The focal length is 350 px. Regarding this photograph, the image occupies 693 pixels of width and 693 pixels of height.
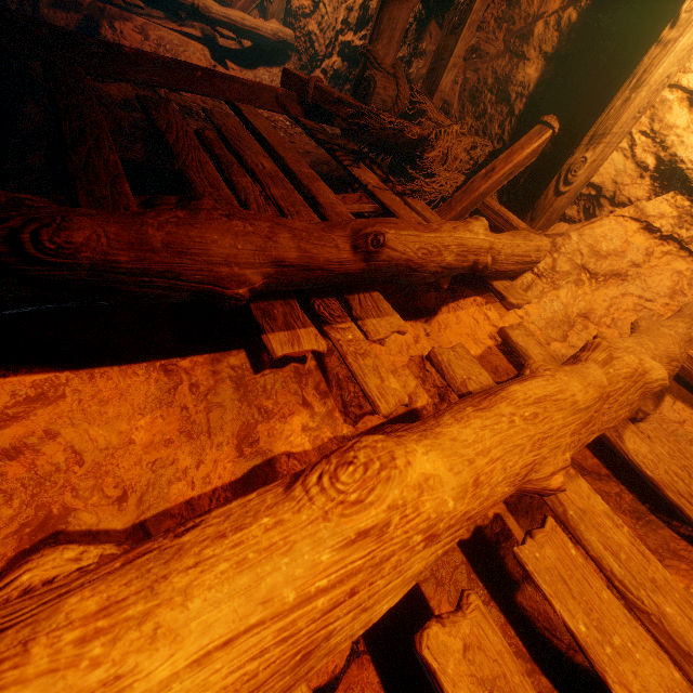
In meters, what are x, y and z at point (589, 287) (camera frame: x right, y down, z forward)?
(1.88, -0.46, 2.68)

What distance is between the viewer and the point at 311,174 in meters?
2.65

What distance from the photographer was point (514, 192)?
333 cm

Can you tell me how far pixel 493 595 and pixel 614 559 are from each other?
0.56 m

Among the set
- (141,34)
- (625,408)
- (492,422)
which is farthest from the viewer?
(141,34)

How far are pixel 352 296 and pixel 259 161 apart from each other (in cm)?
147

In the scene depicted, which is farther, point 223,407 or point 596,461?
point 596,461

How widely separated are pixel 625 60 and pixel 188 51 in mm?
5709

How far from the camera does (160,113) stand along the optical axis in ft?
8.22

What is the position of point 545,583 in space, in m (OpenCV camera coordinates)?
(0.65, 0.77, 1.13)

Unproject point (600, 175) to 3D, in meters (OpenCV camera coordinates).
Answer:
(2.17, -1.46, 2.96)

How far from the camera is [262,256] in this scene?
1349mm

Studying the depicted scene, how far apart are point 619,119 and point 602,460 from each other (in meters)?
2.42

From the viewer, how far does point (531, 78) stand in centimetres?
333

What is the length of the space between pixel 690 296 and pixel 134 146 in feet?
15.5

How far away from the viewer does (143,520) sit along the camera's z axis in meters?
1.24

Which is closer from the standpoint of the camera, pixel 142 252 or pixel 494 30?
pixel 142 252

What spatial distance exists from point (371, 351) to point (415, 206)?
1.94 meters

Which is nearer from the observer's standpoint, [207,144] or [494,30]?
[207,144]

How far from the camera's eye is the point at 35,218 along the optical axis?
0.94m

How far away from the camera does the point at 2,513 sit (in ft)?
3.44

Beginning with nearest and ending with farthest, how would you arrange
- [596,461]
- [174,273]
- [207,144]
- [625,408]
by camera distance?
[174,273] → [625,408] → [596,461] → [207,144]

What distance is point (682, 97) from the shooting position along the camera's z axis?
2469 millimetres
